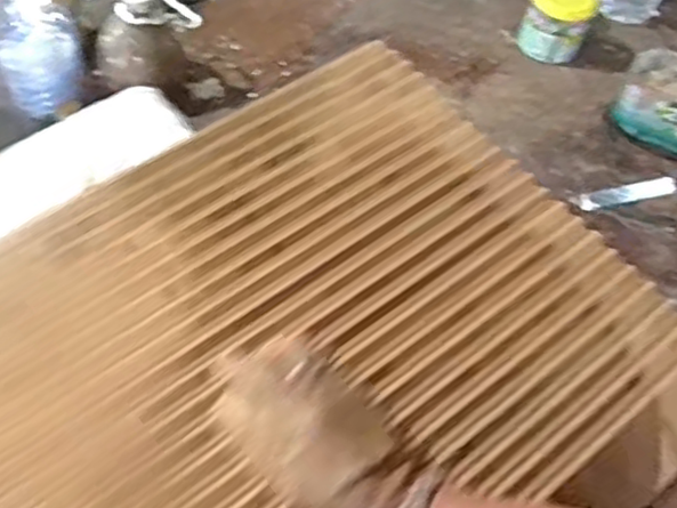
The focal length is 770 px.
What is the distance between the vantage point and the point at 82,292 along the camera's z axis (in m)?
0.61

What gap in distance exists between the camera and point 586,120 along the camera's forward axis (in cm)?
82.2

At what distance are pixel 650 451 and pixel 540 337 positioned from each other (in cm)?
11.1

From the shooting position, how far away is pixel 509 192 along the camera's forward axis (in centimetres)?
68.3

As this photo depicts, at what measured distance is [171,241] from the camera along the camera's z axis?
24.57 inches

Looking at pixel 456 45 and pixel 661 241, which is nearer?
pixel 661 241

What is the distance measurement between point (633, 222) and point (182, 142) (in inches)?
16.78

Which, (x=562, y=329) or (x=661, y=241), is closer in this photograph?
(x=562, y=329)

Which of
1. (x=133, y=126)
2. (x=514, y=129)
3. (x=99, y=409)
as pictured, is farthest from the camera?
(x=514, y=129)

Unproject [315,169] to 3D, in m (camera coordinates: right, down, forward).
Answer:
(-0.021, -0.074, 0.666)

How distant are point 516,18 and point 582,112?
0.15 metres

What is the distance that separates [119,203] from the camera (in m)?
0.63

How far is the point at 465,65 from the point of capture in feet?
2.83

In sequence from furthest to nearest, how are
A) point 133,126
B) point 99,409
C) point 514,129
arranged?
point 514,129 → point 133,126 → point 99,409

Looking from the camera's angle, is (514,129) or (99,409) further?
(514,129)

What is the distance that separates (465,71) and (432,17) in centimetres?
8.2

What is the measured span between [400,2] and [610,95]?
9.86 inches

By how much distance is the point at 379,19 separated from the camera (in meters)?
0.87

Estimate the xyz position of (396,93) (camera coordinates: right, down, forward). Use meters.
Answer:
(0.053, -0.153, 0.721)

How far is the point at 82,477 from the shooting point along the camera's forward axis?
1.794 feet

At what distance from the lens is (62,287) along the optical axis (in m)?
0.61

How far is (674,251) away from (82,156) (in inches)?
21.42

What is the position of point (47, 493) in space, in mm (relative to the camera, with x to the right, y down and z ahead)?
(-206, 168, 537)
